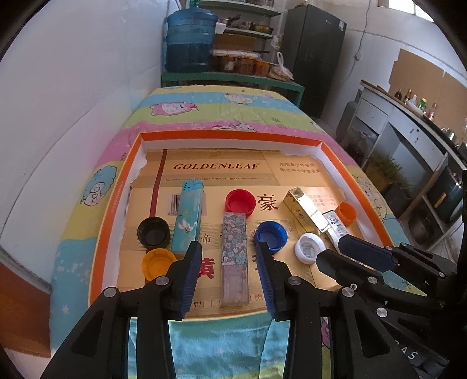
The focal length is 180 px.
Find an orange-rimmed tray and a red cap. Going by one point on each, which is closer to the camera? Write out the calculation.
Orange-rimmed tray: at (108, 222), depth ≈ 13.2 cm
Red cap: at (240, 202), depth ≈ 18.8 cm
Comparison: 13.2 < 18.8
Answer: orange-rimmed tray
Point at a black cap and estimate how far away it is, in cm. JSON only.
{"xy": [154, 232], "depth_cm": 14.9}
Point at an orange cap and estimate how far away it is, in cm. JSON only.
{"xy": [346, 213], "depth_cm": 20.0}
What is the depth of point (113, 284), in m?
0.116
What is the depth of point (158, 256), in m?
0.137
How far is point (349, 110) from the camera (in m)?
1.262
